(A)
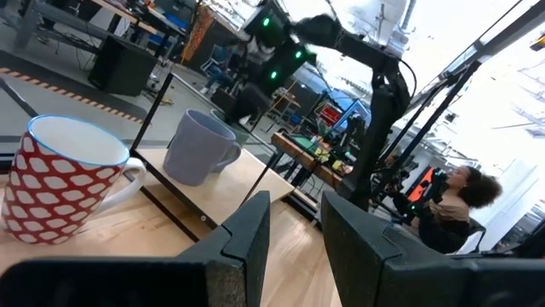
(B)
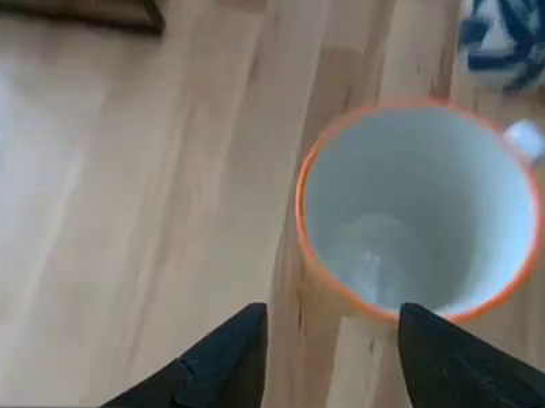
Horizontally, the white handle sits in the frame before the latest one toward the left.
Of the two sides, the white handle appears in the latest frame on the right.
